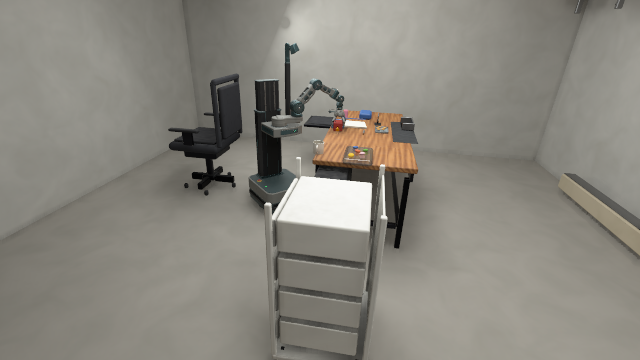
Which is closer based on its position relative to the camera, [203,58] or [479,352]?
[479,352]

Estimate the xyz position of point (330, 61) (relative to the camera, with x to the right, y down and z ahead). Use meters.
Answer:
(0.152, -1.714, 4.601)

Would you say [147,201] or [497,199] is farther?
[497,199]

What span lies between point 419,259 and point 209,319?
1.59 meters

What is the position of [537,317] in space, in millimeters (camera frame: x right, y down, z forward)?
(1386, 876, 2028)

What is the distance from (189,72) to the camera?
16.295 ft

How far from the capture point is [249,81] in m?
4.92

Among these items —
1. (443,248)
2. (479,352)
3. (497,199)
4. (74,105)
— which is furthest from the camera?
(497,199)

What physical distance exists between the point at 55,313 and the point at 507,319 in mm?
2800

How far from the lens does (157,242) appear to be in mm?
2619

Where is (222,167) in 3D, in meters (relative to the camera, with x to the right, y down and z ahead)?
(-1.163, -0.149, 3.794)

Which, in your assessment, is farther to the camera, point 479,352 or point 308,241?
point 479,352

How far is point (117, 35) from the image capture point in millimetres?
3534

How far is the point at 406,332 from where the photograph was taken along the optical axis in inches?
74.60

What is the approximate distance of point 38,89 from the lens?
2759 mm

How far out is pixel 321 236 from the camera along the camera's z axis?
1366mm

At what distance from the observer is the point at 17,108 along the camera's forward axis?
2.61 metres

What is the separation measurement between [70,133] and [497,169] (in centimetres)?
499.9

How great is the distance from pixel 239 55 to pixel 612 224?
15.950ft

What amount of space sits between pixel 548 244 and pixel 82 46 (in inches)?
185.91

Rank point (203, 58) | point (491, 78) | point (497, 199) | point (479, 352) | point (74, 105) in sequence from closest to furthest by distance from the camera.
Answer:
point (479, 352), point (74, 105), point (497, 199), point (491, 78), point (203, 58)

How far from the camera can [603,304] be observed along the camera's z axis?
2.15 meters

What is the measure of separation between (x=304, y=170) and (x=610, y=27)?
370.6 cm
